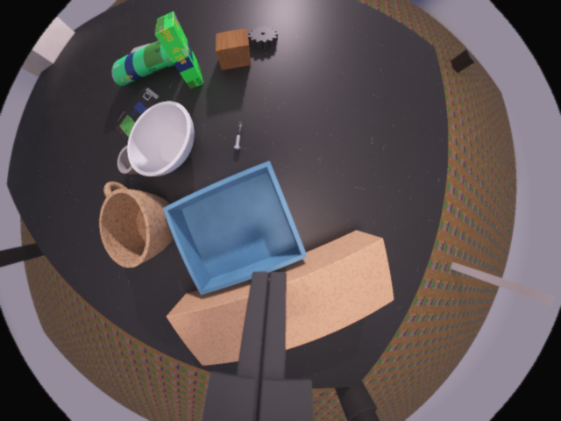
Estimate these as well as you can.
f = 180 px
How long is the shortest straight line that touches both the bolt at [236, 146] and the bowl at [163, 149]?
5.0cm
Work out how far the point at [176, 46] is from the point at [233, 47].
7.6cm
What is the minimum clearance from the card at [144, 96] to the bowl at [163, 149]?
5.4cm
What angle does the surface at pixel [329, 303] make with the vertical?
90°
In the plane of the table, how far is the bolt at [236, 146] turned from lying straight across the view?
86°
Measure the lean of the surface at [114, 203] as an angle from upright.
1°
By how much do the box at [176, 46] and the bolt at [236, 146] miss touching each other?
9.2cm
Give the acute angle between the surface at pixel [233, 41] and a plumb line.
90°
